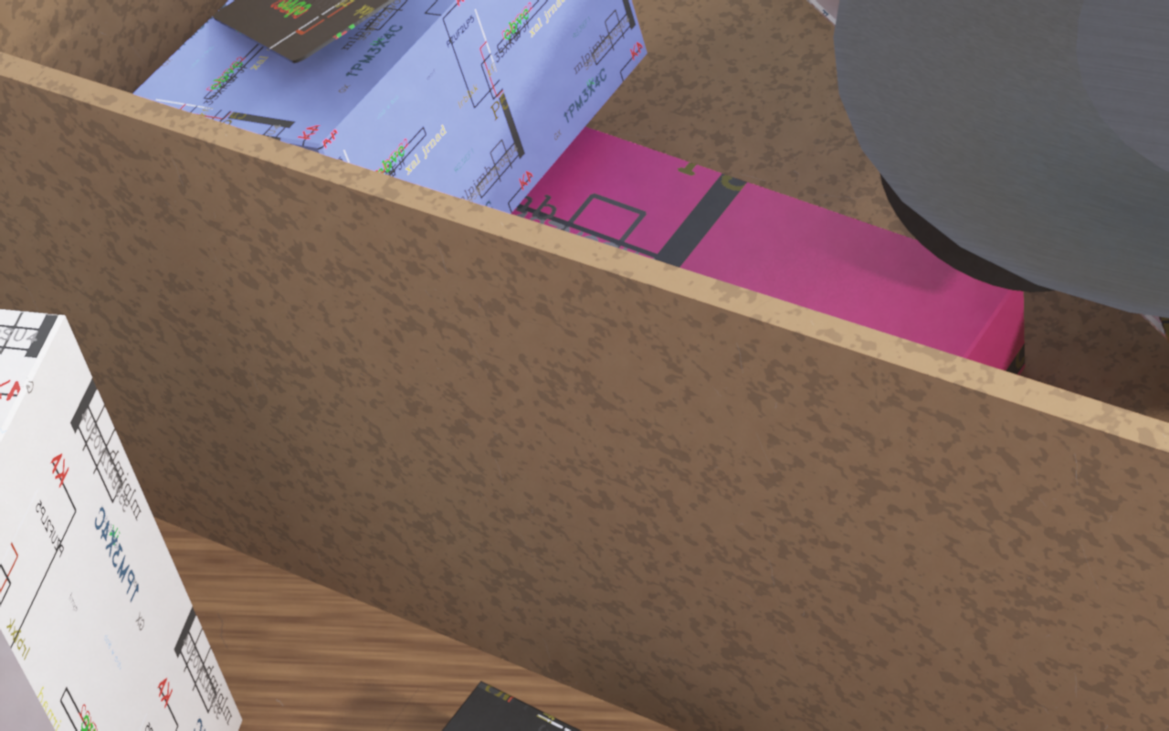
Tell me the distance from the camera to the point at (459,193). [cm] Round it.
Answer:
66 cm
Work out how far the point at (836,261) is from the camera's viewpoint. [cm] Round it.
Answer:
67 cm
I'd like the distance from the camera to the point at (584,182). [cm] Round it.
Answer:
71 cm
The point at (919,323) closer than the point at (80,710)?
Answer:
no
